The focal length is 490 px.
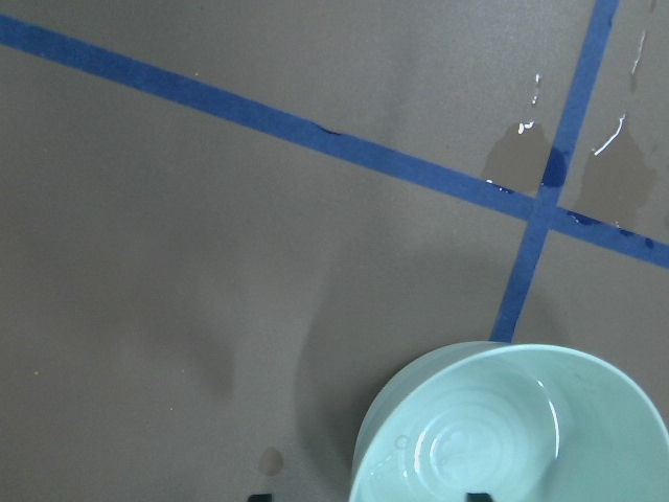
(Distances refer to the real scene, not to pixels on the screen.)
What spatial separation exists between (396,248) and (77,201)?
12.2 cm

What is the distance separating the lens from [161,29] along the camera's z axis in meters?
0.177

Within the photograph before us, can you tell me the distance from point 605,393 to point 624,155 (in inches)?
3.92

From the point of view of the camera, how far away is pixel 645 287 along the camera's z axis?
8.31 inches

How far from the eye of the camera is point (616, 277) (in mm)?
209

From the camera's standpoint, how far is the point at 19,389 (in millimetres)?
183

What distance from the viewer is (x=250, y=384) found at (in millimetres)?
194

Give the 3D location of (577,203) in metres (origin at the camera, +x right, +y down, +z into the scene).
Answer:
(0.102, -0.021, 0.203)

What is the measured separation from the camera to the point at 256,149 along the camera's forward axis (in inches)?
7.28

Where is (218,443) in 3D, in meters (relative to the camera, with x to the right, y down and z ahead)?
(-0.046, 0.076, 0.194)

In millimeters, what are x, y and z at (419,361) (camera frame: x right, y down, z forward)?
(34, 43, 193)

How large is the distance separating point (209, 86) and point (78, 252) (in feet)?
0.259

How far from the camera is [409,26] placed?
0.187 m

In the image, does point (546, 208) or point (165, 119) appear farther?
point (546, 208)

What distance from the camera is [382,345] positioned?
199 millimetres

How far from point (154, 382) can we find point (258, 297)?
5.2cm

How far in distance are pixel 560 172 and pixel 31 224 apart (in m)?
0.207

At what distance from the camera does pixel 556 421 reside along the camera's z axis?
0.659 feet

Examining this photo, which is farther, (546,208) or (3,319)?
(546,208)

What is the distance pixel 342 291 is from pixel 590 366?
0.301 ft

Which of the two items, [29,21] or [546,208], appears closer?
[29,21]
